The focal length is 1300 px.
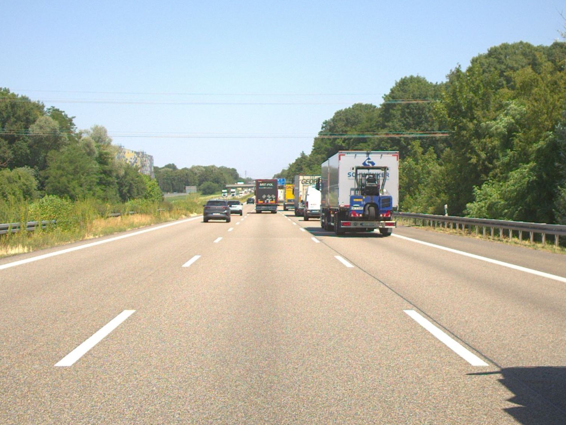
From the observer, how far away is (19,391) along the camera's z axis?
1036 centimetres

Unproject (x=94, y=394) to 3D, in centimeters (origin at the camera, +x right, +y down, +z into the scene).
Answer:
(-149, 143, 1031)

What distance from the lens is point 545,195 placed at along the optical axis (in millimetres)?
54107

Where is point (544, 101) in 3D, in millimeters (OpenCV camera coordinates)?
(11394, -4774, 56668)

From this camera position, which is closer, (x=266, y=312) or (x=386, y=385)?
(x=386, y=385)

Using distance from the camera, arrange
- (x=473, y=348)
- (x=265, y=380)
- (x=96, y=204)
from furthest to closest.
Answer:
(x=96, y=204) > (x=473, y=348) > (x=265, y=380)

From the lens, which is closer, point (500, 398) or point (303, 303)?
point (500, 398)

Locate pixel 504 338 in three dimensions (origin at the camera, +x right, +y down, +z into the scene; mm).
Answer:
(2472, 1390, 14516)

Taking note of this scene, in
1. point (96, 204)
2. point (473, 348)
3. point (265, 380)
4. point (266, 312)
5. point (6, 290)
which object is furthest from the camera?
point (96, 204)

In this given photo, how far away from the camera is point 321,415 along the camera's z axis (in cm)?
919

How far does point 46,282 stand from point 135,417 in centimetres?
1481

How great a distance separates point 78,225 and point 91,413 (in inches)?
1620

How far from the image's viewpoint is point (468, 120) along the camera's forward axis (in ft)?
249

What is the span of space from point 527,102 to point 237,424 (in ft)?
185

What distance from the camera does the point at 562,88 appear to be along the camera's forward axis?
5710 centimetres

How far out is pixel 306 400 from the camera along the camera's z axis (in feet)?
33.1

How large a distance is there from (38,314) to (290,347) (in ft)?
16.2

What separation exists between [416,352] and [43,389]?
4224mm

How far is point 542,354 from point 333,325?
3.51 m

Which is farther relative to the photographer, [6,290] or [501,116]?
[501,116]

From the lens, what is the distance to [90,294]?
2051cm

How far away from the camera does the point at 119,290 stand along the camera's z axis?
2165 cm

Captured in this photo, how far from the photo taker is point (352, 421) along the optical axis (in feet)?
29.9
